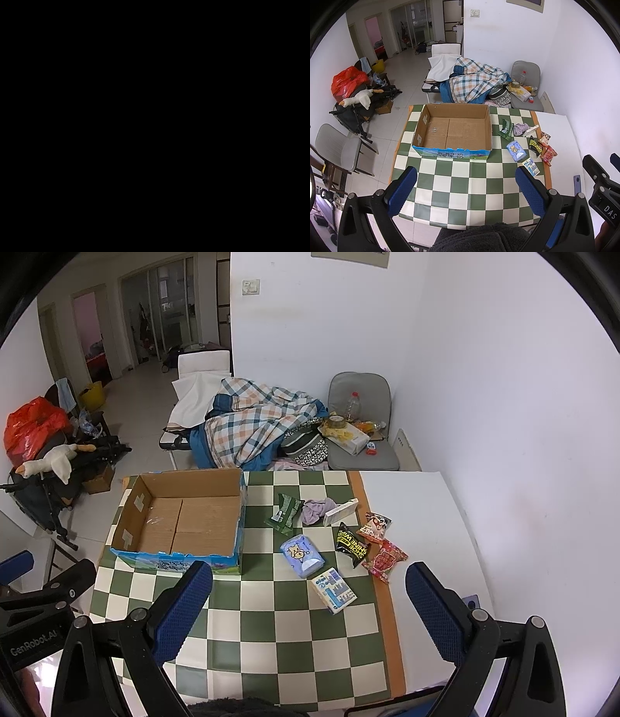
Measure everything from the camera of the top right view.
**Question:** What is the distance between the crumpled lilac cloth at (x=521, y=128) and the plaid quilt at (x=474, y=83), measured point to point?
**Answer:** around 0.731 metres

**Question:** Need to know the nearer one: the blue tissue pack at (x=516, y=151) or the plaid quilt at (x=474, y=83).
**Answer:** the blue tissue pack

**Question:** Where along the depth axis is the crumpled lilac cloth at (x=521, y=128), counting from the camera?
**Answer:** around 0.597 metres

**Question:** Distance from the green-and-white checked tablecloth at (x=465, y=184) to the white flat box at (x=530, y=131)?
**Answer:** around 0.441 metres

